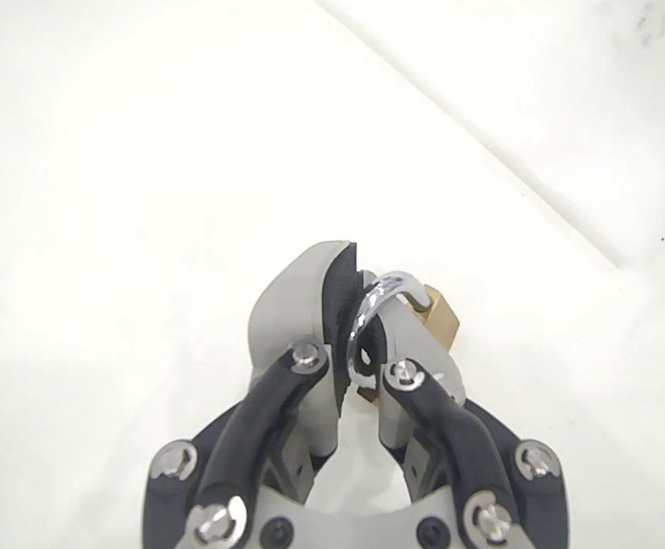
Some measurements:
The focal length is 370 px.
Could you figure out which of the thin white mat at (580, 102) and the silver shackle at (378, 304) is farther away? The thin white mat.
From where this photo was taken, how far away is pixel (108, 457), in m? It's 0.148m away.
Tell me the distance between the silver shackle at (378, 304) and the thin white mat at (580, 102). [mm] It comes to 154mm.
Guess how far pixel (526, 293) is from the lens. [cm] About 15.6cm from the camera.
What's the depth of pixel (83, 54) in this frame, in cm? 18.0cm from the camera.
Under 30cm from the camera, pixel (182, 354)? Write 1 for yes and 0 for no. 1
